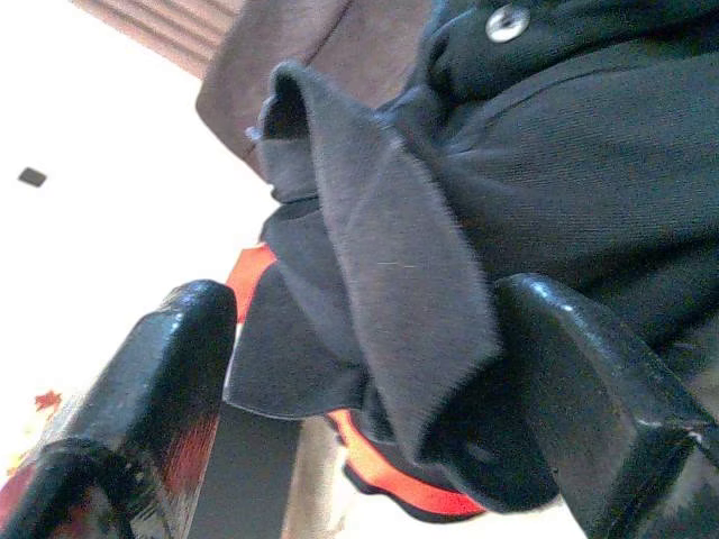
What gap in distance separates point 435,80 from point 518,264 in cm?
8.2

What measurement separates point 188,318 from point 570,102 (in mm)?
95

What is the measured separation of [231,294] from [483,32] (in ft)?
0.351

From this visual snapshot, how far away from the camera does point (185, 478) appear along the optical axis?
0.067 m

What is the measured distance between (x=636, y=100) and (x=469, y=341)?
0.217ft

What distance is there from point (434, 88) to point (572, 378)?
11.5cm

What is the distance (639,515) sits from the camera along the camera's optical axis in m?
0.060

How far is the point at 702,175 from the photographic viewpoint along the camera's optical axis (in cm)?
9.1

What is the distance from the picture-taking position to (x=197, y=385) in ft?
0.234

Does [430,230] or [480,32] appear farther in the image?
[480,32]

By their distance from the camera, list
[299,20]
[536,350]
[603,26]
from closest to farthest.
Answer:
[536,350] → [603,26] → [299,20]

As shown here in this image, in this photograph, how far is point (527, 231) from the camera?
102 millimetres

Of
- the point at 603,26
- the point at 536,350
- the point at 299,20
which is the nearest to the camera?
the point at 536,350

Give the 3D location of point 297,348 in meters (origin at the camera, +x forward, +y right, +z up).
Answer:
(0.153, -0.021, -0.028)

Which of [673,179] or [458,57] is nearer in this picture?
[673,179]

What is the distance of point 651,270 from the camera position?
0.096 metres

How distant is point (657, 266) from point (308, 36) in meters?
0.929

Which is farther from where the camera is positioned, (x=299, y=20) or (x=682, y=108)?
(x=299, y=20)

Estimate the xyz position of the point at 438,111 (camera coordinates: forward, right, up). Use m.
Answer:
(0.149, 0.026, 0.051)

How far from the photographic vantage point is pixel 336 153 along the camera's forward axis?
0.119m

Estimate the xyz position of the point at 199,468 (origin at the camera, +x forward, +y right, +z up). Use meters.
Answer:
(0.074, -0.026, -0.033)

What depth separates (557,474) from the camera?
75 mm

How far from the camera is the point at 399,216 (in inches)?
4.06
